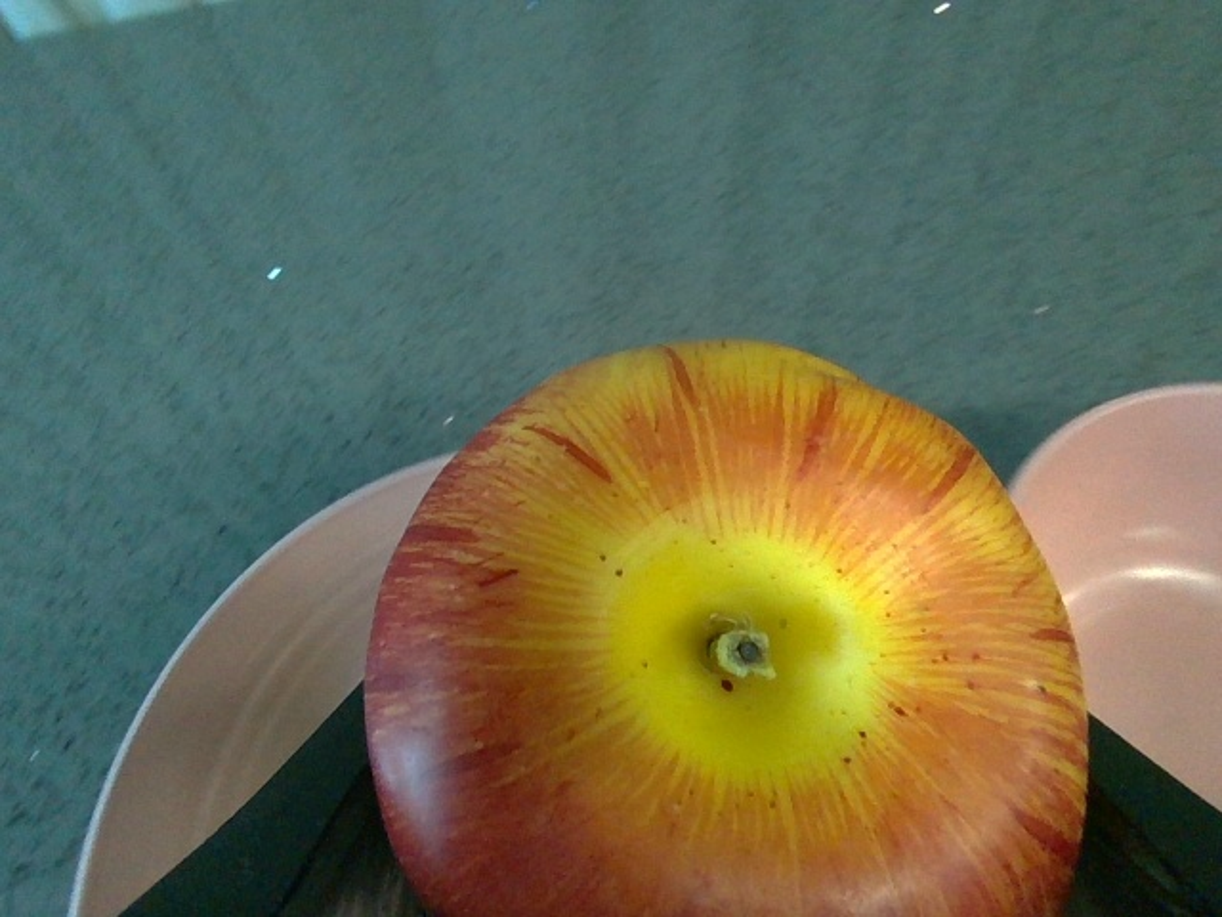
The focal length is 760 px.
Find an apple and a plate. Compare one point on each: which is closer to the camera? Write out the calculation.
Apple: pixel (722, 640), depth ≈ 6.3 cm
Plate: pixel (264, 667), depth ≈ 19.2 cm
Depths: 6.3 < 19.2
Closer to the camera: apple
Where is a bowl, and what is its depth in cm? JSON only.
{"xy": [1117, 497], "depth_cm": 19.7}
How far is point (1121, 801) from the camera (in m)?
0.068
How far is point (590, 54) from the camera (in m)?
0.350
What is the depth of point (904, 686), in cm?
6.2
